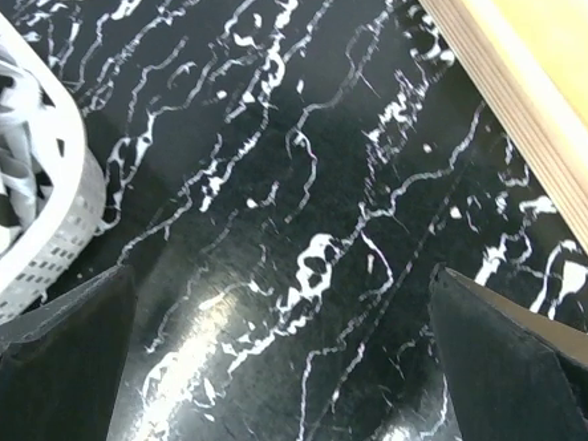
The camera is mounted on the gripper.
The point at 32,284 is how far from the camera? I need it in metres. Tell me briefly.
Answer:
Roughly 0.330 m from the viewpoint.
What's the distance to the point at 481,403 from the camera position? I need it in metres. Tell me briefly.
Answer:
0.111 m or so.
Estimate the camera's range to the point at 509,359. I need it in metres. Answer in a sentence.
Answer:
It's about 0.096 m away.
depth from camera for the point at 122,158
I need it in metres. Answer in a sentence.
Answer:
I'd say 0.383 m.
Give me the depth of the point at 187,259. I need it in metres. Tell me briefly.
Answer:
0.355 m.
